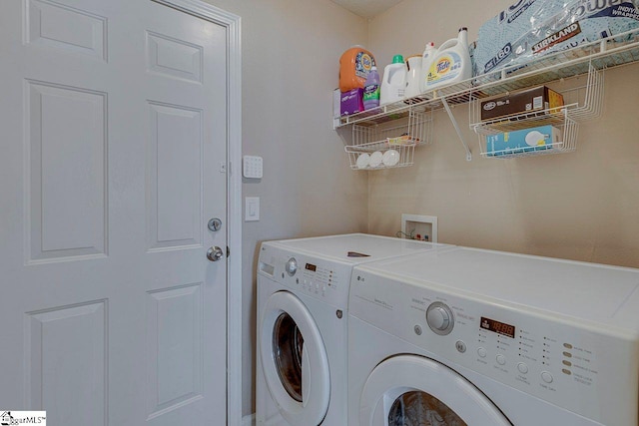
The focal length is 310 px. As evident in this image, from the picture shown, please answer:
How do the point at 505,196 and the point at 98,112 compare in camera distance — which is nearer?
the point at 98,112

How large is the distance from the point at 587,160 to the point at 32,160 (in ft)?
6.88

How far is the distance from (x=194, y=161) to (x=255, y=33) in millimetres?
763

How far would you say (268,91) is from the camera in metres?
1.71

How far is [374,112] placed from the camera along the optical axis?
181 cm

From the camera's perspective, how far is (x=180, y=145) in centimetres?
143

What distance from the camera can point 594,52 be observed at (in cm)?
108

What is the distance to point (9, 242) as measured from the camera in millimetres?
1080

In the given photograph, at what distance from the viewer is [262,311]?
1.51 metres

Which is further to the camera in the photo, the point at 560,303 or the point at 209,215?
the point at 209,215

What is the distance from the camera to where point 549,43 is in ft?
3.63

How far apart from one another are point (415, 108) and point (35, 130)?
5.48ft

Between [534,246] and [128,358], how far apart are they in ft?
5.96

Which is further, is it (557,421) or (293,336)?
(293,336)

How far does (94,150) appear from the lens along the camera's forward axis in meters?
1.23

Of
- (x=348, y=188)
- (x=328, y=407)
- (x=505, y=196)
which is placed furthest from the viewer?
(x=348, y=188)

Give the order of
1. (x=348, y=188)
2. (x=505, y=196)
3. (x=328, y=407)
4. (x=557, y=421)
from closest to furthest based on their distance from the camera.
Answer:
(x=557, y=421), (x=328, y=407), (x=505, y=196), (x=348, y=188)

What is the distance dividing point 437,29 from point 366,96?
522mm

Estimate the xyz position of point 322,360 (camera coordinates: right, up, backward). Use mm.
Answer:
(12, -526, -1120)

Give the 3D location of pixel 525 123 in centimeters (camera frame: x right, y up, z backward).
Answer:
(87, 38, -132)

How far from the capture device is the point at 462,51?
1379 millimetres

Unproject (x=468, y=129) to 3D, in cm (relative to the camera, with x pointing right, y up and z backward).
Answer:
(77, 43, -162)

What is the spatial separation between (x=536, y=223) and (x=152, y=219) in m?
1.69
